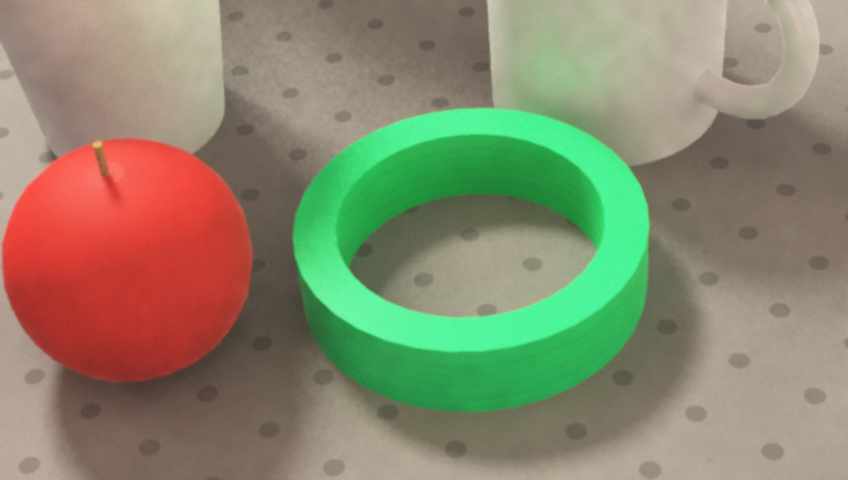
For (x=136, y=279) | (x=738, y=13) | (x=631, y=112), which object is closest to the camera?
(x=136, y=279)

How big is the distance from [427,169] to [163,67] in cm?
8.6

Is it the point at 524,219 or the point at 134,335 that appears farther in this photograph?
the point at 524,219

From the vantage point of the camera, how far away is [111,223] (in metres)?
0.42

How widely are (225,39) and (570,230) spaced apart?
15.6 cm

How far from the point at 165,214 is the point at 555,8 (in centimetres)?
13.1

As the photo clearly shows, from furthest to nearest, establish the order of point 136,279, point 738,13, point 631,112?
point 738,13 > point 631,112 > point 136,279

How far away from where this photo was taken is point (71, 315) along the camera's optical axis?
41.9cm

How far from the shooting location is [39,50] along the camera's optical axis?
1.588ft

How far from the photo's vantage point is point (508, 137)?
1.592 ft

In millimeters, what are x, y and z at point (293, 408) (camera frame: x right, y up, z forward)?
(-36, -46, 445)

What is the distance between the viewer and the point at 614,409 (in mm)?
437

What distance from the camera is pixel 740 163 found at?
50.5 cm

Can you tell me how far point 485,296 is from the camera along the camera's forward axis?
0.47 m

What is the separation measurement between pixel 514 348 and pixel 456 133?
0.09 metres

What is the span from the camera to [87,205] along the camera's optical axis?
0.42 m

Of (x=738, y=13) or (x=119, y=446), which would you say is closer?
(x=119, y=446)

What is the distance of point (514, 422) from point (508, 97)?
0.12 meters

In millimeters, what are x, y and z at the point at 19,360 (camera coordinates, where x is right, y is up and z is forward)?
(-115, -34, 466)

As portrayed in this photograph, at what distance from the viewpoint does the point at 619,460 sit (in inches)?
16.71

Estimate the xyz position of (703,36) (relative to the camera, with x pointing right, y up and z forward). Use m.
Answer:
(0.083, 0.061, 0.488)

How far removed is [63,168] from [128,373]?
0.187 feet

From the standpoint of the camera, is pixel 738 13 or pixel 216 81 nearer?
pixel 216 81
